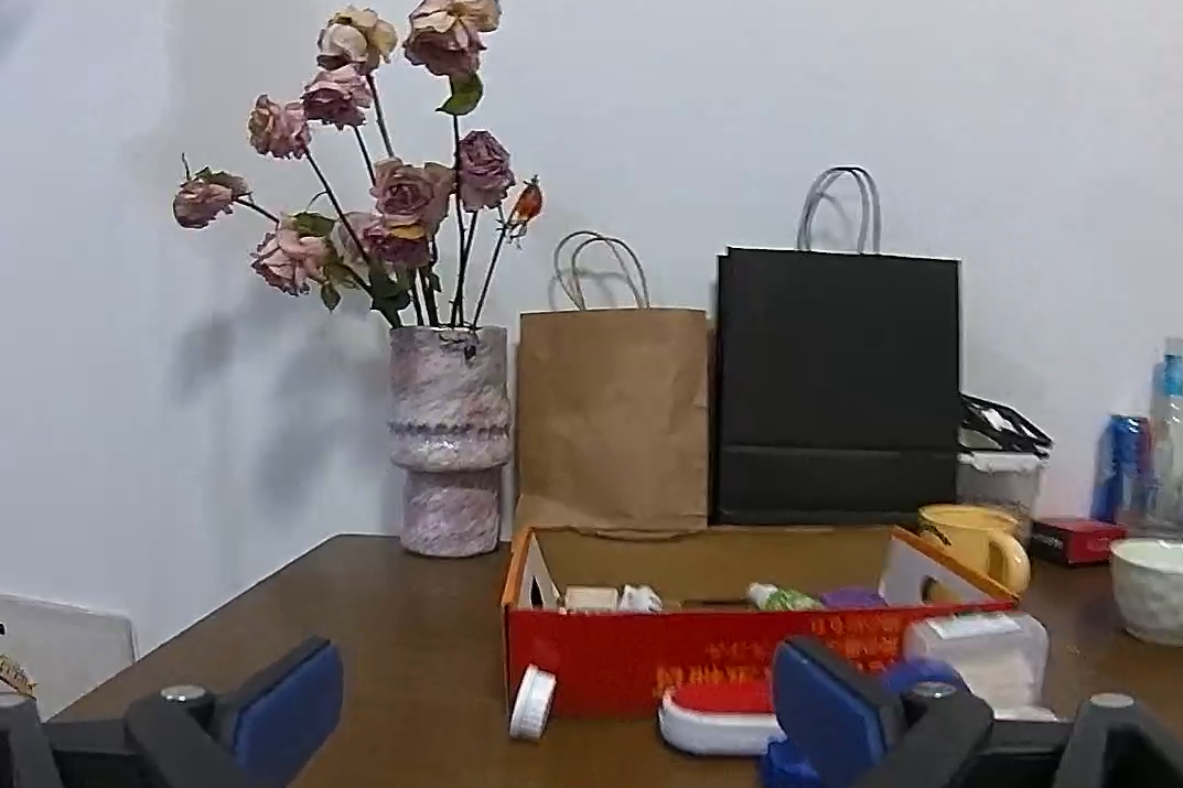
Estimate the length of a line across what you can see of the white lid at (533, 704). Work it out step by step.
True span ~ 4.0 cm
Endpoints: (525, 740), (541, 670)
Span in pixels = sqrt((541 - 525)**2 + (740 - 670)**2) = 72 px
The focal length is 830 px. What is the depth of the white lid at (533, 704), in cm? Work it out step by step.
Depth = focal length * true span / span in pixels = 830 * 4.0 / 72 = 46.1 cm
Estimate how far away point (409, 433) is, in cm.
82.7
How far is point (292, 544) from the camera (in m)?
0.991
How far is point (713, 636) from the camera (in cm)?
46.2
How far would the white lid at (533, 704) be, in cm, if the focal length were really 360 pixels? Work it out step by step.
Depth = focal length * true span / span in pixels = 360 * 4.0 / 72 = 20.0 cm
